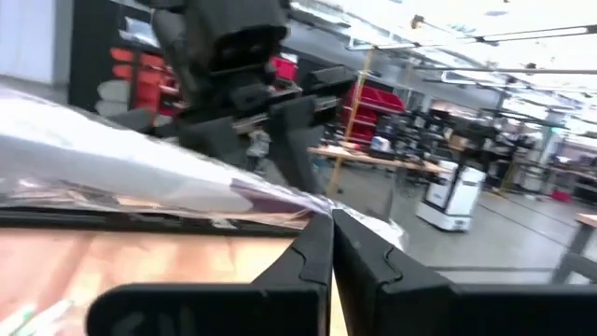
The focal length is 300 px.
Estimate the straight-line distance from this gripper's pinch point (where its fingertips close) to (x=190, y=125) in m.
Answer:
0.113

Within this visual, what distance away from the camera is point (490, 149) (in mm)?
3398

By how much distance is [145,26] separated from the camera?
7.593ft

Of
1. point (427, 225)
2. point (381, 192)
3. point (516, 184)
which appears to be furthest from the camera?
point (516, 184)

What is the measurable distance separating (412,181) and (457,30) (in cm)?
271.2

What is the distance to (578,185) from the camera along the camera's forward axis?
518.8cm

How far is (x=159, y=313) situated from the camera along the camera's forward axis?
36 millimetres

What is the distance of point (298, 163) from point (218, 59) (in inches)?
3.23

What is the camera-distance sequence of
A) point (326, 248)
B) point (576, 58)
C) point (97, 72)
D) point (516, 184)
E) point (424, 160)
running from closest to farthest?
point (326, 248) → point (97, 72) → point (424, 160) → point (576, 58) → point (516, 184)

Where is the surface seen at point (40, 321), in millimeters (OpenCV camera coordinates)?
(-295, 173, 341)

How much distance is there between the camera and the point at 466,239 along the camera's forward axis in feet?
11.032

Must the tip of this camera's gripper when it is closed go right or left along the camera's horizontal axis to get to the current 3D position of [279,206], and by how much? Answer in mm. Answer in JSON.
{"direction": "left", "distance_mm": 18}

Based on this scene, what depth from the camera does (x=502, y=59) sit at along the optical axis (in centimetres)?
507.4

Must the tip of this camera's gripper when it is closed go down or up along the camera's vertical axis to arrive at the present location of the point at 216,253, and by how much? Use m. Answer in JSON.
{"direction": "down", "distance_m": 0.141}

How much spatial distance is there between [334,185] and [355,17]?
2.753 meters

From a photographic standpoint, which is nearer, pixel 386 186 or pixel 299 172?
pixel 299 172

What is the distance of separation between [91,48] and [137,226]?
2694 millimetres

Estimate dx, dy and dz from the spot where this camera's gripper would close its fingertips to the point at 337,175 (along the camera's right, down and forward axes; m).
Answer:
(0.564, 0.067, 4.531)

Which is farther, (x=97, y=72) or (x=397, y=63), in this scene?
(x=397, y=63)

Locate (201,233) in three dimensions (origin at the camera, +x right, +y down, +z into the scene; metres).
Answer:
(-0.206, 0.134, 0.629)

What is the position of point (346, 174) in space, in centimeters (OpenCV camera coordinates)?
(75.5, 7.5, 488.3)

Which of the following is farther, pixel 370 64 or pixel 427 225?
pixel 370 64

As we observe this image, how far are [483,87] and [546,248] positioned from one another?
289.5 cm

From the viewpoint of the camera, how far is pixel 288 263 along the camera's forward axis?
66mm

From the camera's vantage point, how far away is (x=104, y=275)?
1.478 ft

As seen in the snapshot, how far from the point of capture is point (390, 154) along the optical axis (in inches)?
109.47

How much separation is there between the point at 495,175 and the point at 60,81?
24.718 ft
